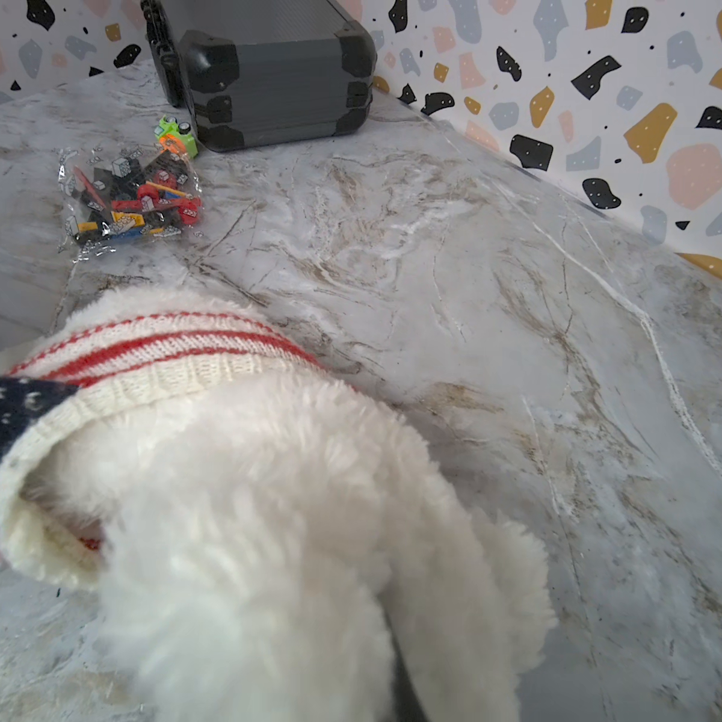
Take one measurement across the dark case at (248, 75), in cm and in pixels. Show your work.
True size ≈ 24.7 cm
Endpoints: (159, 75), (372, 75)
Size in the image = 372 − 159 = 213 px
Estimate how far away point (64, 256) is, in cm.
36.7
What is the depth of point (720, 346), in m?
0.385
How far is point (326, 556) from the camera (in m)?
0.070
